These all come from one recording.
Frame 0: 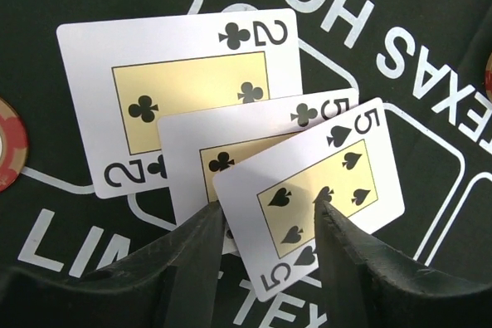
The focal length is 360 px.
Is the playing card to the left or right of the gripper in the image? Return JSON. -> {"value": "left"}
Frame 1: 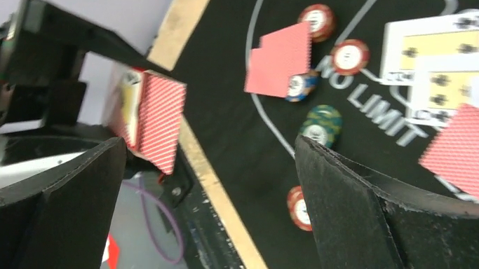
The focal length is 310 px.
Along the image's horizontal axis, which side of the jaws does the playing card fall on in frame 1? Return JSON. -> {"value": "right"}
